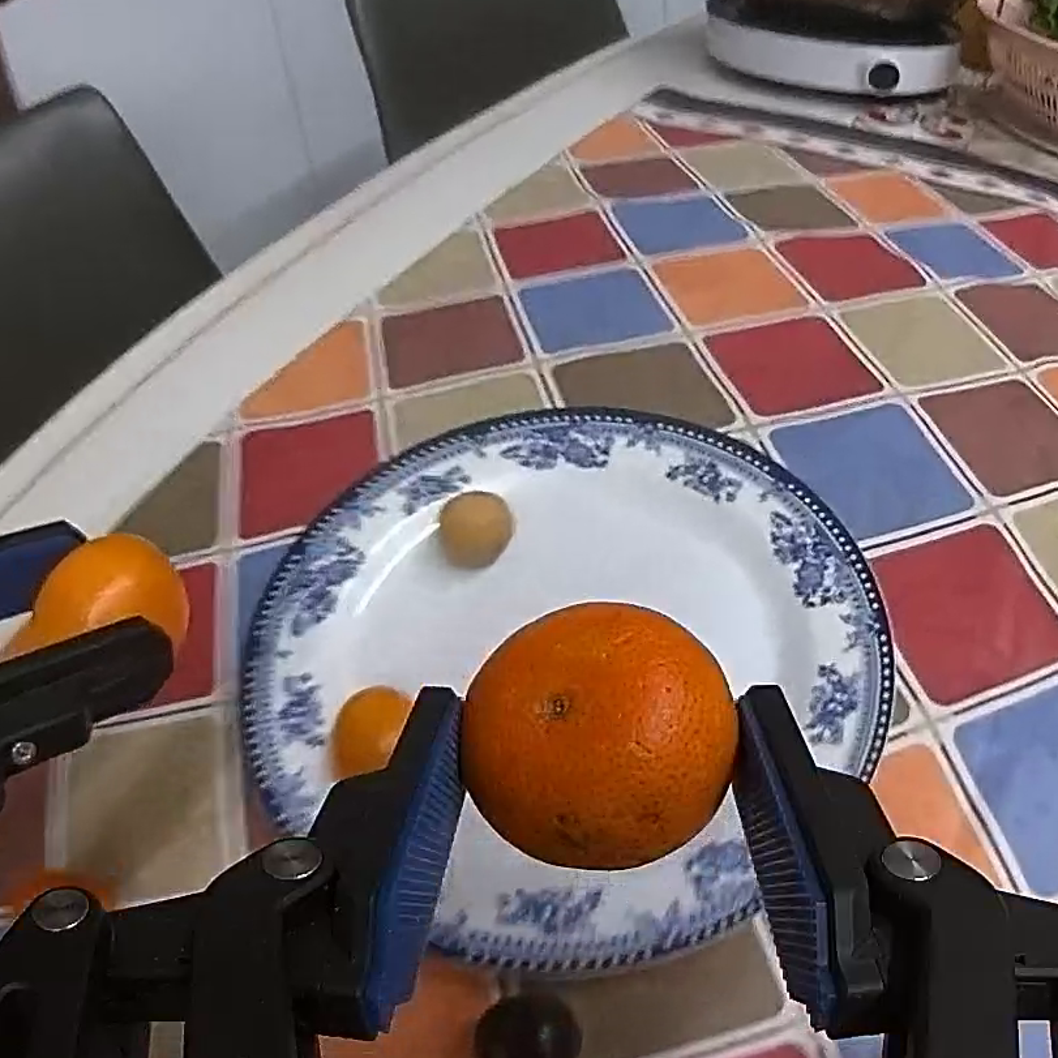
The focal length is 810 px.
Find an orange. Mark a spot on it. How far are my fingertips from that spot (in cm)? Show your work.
Where the fingertips would meet: pixel (606, 714), depth ≈ 12.9 cm
Orange: pixel (598, 722), depth ≈ 10.4 cm
Forward = object depth − fingertip depth = 10.4 − 12.9 = -2.5 cm
Right of the fingertips ≈ -0.1 cm
Down from the fingertips ≈ -0.6 cm
Straight-line distance = √(forward² + right² + down²) = √((-2.5)² + (-0.1)² + (-0.6)²) = 2.6 cm
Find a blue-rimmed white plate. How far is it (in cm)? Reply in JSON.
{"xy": [663, 515], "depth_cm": 30.7}
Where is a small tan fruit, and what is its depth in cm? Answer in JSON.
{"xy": [474, 527], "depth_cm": 28.8}
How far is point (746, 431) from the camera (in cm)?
34.5
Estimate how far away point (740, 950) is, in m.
0.20
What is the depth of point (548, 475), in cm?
32.2
